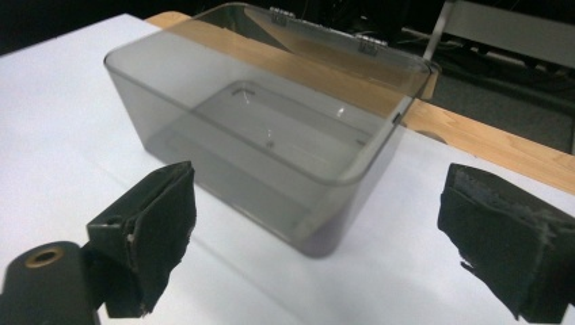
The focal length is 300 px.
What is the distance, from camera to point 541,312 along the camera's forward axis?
6.2 centimetres

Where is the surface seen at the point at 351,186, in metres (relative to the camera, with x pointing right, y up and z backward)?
(0.036, -0.013, -0.162)

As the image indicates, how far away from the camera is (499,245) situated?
7.1 cm

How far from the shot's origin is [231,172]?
0.22 meters

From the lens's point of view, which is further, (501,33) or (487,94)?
(487,94)

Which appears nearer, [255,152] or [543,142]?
[255,152]

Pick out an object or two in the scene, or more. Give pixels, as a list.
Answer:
- box (271, 142)

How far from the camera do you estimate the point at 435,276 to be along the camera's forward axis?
0.23 metres

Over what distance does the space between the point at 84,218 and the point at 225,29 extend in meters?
0.24

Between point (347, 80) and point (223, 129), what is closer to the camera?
point (223, 129)

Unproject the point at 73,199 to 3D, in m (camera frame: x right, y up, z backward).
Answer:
(-0.190, -0.034, -0.261)

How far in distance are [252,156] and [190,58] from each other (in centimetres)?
18.8

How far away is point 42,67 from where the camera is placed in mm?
404

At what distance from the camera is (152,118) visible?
24.2 centimetres

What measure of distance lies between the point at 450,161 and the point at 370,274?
0.16m

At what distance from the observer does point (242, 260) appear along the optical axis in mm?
229

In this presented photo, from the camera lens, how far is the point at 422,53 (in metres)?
1.63

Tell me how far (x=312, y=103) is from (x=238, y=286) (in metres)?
0.23
